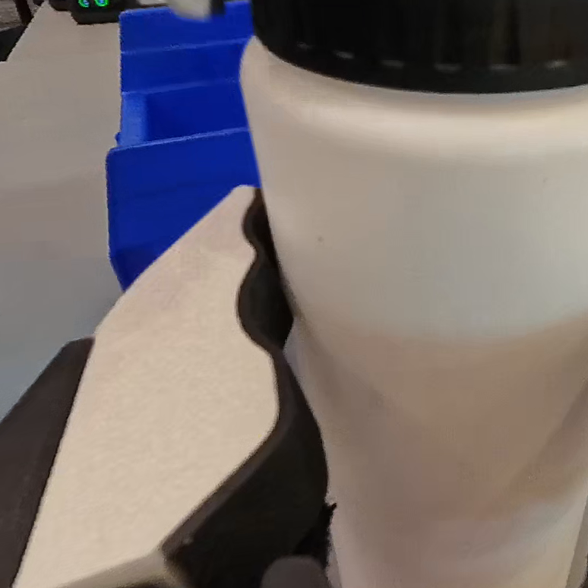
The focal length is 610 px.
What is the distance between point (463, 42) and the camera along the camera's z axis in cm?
6.3

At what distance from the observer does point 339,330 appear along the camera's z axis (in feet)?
0.329

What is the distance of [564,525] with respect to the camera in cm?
12.7

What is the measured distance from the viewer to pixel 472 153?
0.225 ft

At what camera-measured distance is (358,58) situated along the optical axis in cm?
7.0

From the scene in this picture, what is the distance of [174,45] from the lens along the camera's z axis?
44.3 cm

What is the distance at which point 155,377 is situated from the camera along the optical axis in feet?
0.292

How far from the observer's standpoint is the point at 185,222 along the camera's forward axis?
0.975 ft

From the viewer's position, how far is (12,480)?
80mm
